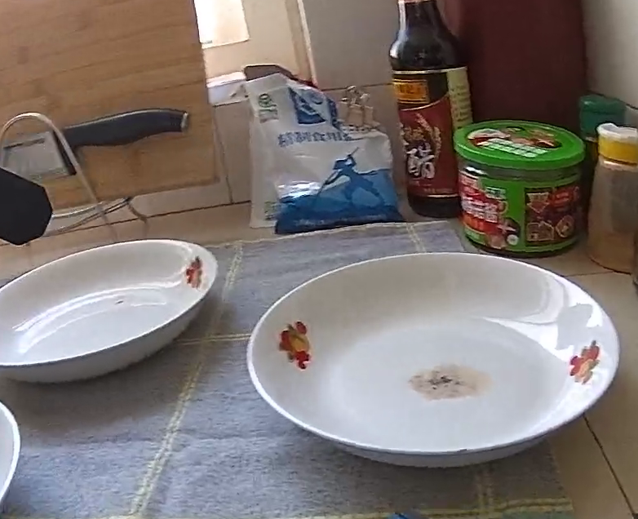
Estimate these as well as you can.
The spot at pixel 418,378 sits 302mm from the camera.
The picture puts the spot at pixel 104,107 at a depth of 543mm.
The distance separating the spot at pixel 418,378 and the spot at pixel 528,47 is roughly 337mm.
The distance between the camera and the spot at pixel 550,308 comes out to 318mm.
